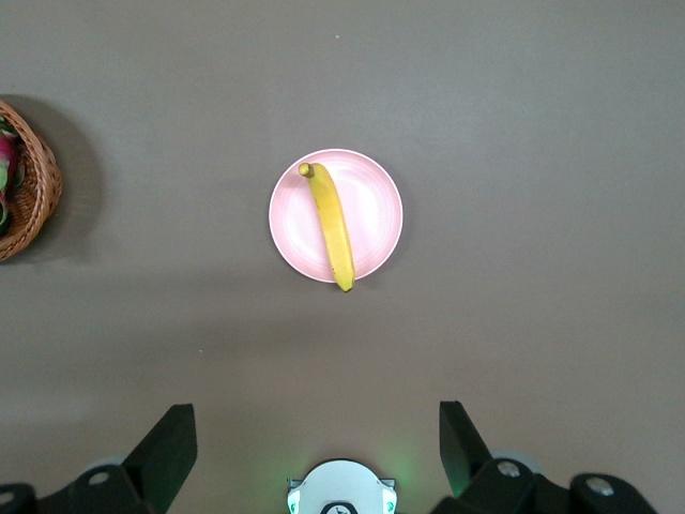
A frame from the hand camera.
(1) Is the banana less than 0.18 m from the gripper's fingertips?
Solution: no
